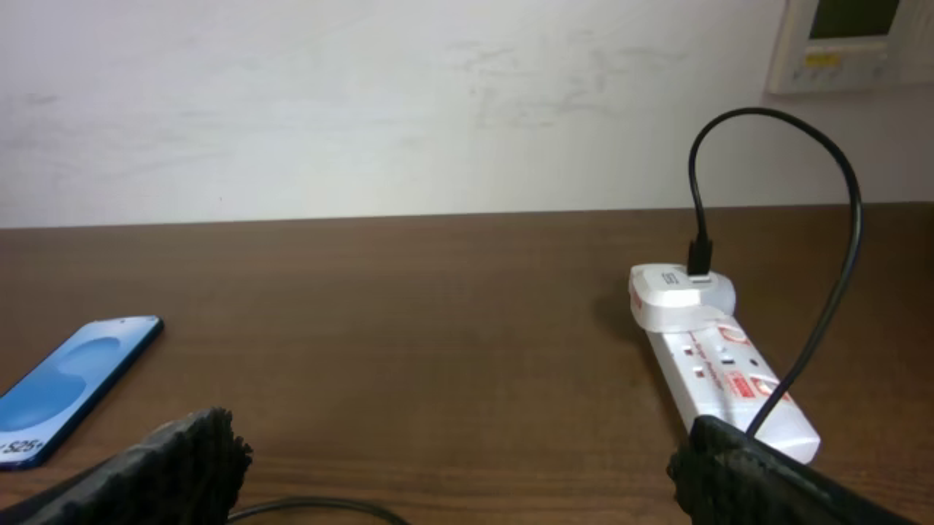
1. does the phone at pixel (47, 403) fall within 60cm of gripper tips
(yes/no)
yes
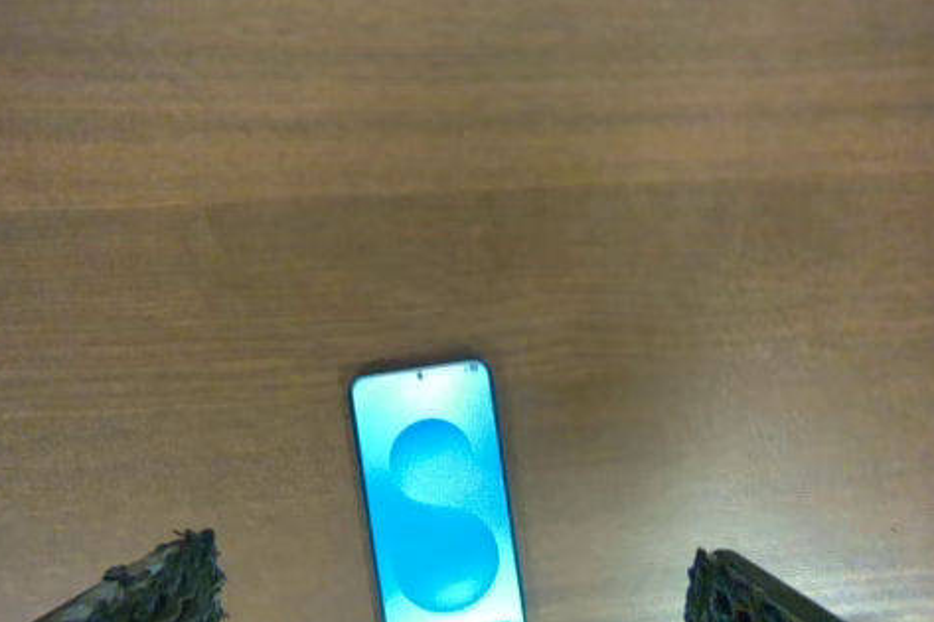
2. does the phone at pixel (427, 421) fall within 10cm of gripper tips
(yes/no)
no
